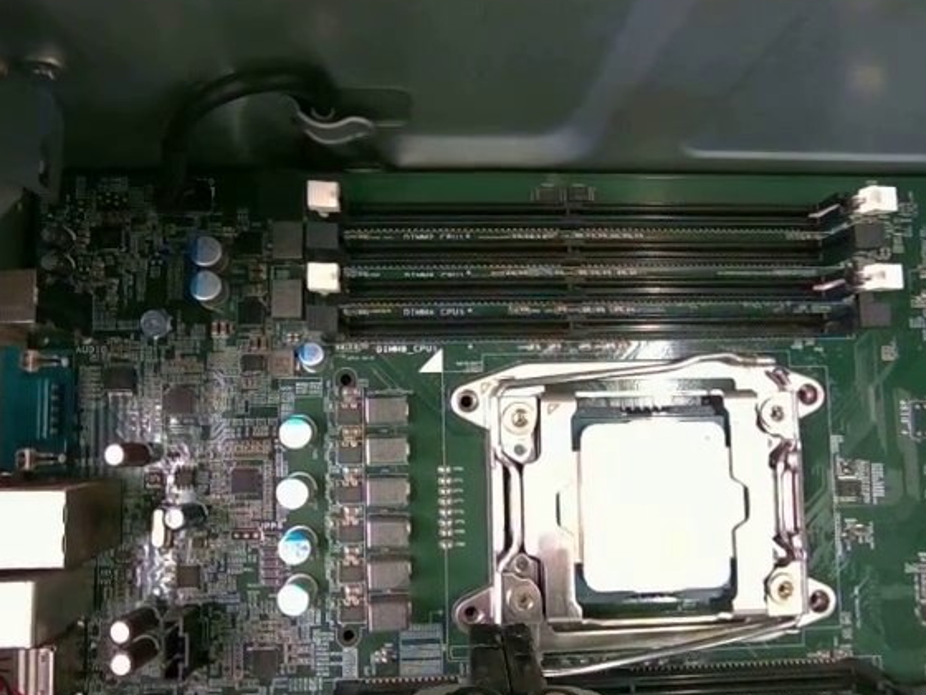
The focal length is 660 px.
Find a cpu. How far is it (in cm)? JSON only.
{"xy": [658, 508], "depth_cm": 16.8}
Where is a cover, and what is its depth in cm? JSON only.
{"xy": [526, 502], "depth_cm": 16.8}
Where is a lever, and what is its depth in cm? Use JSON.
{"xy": [647, 654], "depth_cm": 17.1}
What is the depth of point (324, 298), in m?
0.164
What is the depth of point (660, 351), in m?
0.177
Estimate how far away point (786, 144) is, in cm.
17.2
